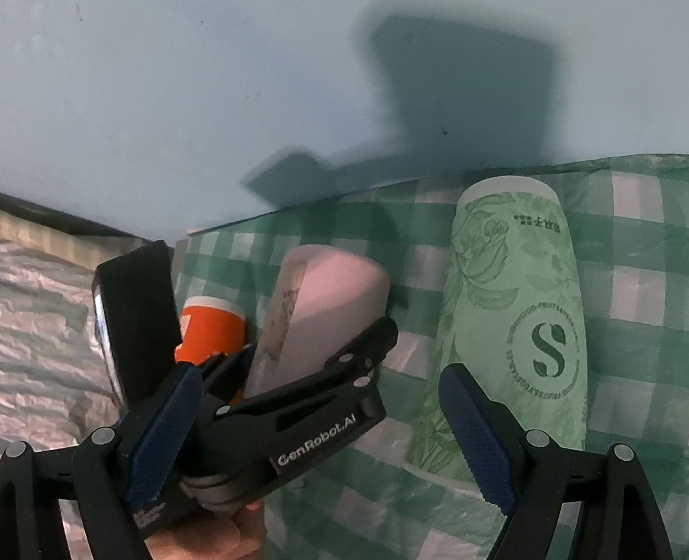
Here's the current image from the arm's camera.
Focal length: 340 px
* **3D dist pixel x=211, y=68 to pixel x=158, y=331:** 13.8 cm.
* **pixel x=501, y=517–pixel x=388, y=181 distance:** 23.9 cm.
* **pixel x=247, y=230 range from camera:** 35.1 cm.
